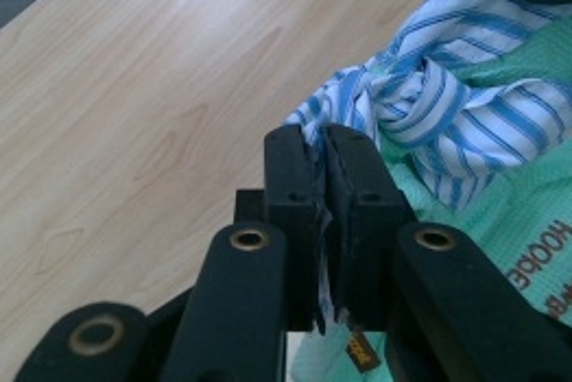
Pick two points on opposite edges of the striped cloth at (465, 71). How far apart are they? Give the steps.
Real size: about 5.4 cm
Endpoints: (412, 14), (541, 153)
Apparent size = sqrt((541 - 412)^2 + (153 - 14)^2) = 190 px
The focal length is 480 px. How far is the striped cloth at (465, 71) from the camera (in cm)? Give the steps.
Depth = focal length * real size / apparent size = 480 * 5.4 / 190 = 13.6 cm
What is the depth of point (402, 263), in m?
0.067
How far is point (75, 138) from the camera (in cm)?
29.0
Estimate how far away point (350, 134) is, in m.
0.096
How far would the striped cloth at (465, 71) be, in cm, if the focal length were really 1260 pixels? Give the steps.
Depth = focal length * real size / apparent size = 1260 * 5.4 / 190 = 35.8 cm
